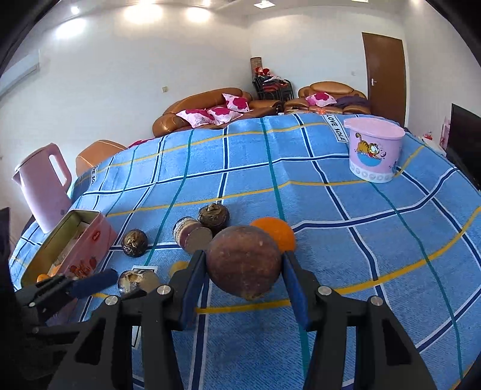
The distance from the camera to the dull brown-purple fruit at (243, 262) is 10.0 cm.
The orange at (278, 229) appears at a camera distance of 15.5 cm.
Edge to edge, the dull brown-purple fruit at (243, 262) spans 4.6 cm.
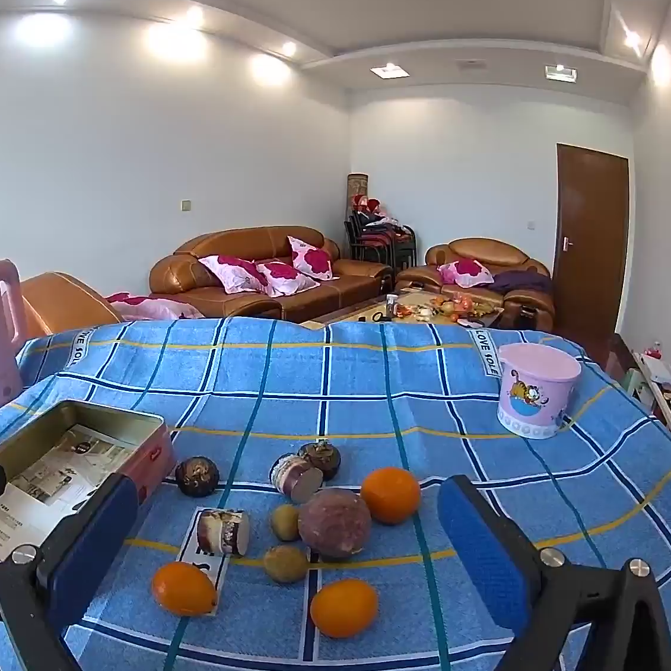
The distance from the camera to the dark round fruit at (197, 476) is 28.7 cm.
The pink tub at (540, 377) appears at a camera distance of 30.7 cm.
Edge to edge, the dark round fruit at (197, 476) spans 3.7 cm.
